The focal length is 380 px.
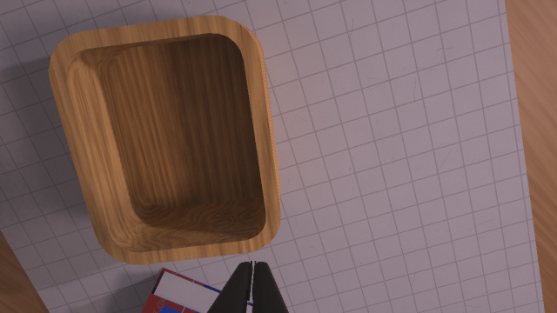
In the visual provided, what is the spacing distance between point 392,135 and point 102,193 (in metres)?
0.16

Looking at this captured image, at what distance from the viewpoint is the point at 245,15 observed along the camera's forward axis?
203 millimetres

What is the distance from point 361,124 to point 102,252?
18.4 centimetres

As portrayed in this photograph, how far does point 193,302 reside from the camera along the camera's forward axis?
23.4cm

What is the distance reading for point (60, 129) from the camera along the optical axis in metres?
0.22

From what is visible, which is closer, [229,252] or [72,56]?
[72,56]

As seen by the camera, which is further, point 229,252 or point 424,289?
point 424,289

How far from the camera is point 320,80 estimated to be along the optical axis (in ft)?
0.70

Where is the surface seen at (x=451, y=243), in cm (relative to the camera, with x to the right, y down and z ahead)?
(11.2, 5.6, 24.4)

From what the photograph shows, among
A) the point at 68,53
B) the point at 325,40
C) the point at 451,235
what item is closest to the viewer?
the point at 68,53

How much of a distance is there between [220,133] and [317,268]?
11.0 centimetres

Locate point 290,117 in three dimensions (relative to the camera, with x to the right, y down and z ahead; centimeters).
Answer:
(0.7, -2.3, 21.9)

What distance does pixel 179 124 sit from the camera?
8.54 inches

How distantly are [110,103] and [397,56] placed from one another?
0.16 m

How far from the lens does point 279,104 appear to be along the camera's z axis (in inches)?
8.54

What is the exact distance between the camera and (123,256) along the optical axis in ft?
0.60

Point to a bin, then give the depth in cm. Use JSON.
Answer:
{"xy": [171, 137], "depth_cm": 21.9}

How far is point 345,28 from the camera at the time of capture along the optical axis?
0.20 metres
